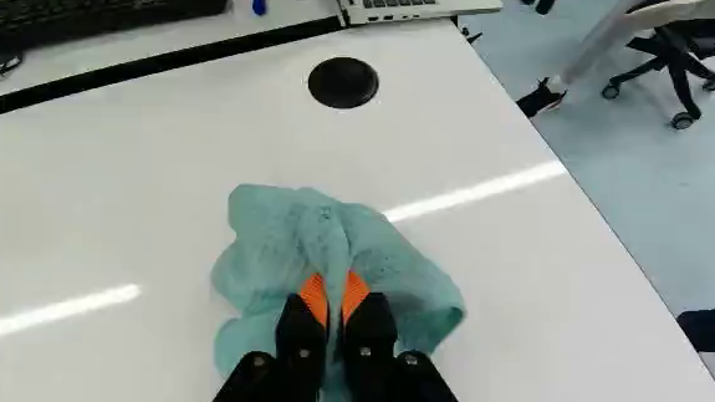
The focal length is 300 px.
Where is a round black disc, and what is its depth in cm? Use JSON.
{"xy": [345, 81], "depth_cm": 37.4}
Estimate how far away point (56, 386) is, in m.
0.234
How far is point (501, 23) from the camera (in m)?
1.638
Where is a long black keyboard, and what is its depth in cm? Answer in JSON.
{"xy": [73, 15], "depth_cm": 37.8}
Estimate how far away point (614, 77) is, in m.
1.378
